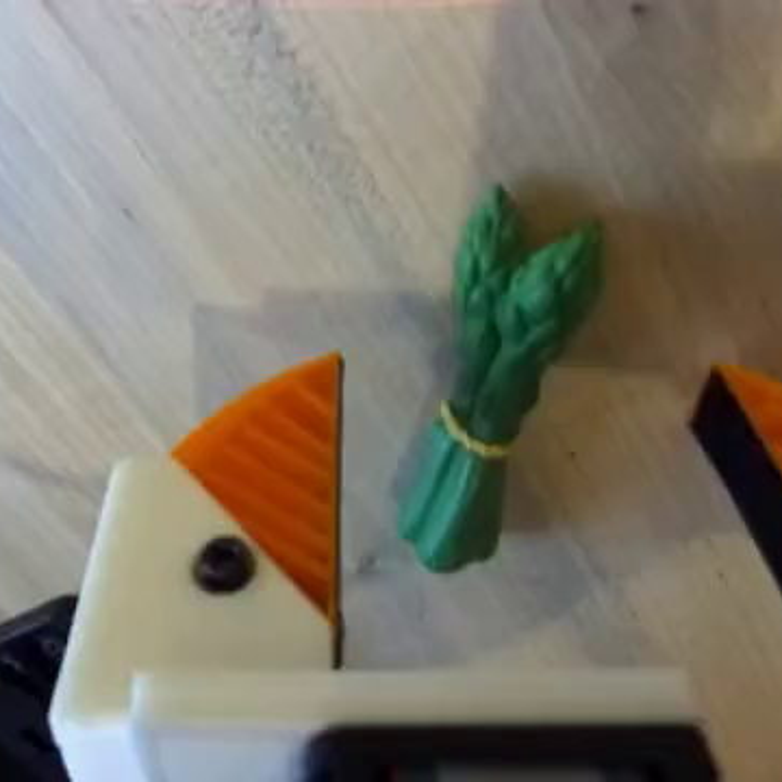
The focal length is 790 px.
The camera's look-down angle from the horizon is 67°.
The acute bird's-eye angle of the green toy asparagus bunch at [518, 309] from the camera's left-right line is 76°.
